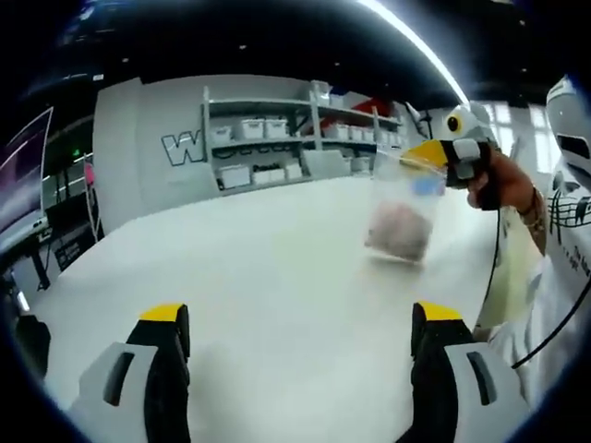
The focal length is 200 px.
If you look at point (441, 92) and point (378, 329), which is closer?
point (378, 329)

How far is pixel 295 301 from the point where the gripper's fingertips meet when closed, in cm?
4.6

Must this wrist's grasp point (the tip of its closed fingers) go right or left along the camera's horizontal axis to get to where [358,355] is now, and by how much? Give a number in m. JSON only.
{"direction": "right", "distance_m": 0.040}

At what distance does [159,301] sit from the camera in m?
0.162

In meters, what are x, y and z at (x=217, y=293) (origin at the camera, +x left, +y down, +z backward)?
(0.085, 0.077, -0.182)

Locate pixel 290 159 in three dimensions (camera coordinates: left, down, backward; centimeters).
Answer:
(14.6, -105.0, -321.8)

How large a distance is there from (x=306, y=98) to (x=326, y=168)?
6.080ft

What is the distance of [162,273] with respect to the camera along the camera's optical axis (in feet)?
0.736

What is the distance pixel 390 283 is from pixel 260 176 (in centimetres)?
264.2

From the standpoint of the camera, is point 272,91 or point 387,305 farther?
point 272,91

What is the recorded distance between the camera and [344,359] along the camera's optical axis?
0.098m

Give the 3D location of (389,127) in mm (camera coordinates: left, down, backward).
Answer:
(-2129, -2194, -3882)

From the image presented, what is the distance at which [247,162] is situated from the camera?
2817mm

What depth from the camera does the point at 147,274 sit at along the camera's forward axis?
0.221m

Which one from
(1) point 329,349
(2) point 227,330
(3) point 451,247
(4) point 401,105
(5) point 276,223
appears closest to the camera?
(1) point 329,349

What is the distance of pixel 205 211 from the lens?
2.239 feet

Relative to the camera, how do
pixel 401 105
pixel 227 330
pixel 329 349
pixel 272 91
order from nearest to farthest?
pixel 329 349, pixel 227 330, pixel 272 91, pixel 401 105

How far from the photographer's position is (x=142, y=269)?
0.768ft

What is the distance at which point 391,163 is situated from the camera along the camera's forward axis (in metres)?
0.164

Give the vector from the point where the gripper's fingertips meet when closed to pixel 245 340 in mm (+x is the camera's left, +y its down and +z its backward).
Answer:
(37, 37, 4)

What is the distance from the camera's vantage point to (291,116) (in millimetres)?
2991

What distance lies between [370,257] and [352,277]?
0.158 ft

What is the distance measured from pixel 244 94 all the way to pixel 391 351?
11.273 ft

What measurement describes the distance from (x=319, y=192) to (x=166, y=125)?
8.580ft

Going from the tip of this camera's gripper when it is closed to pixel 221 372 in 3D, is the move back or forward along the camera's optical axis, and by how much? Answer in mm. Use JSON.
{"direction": "back", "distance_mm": 34}

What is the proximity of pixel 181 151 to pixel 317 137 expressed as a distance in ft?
6.398

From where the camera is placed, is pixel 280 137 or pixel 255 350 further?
pixel 280 137
